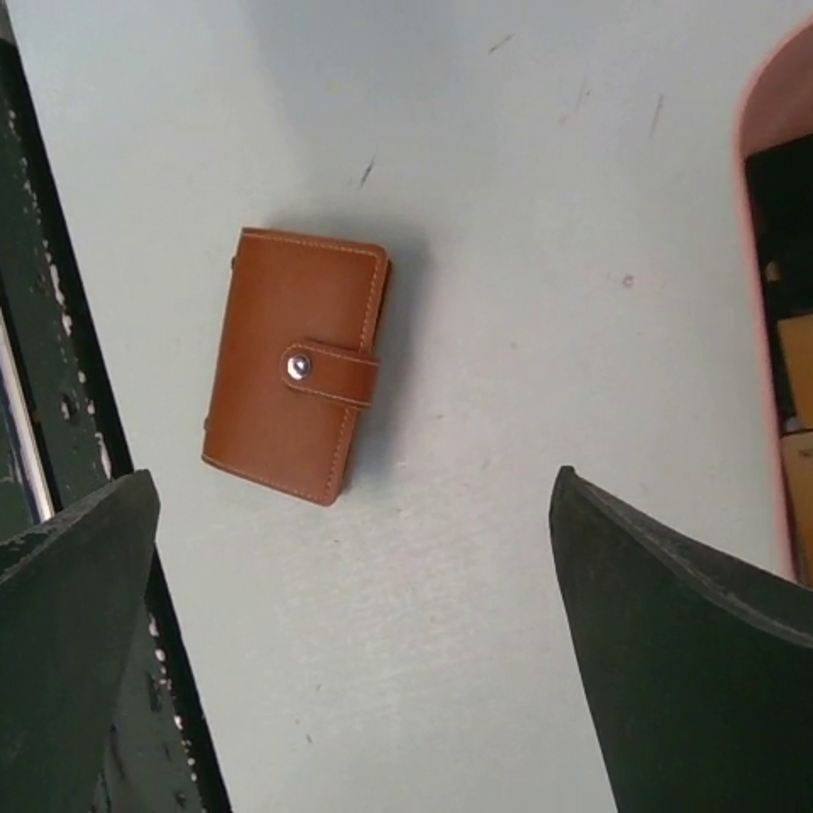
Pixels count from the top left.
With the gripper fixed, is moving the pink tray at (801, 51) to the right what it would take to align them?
no
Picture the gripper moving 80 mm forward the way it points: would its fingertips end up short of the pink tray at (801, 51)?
yes
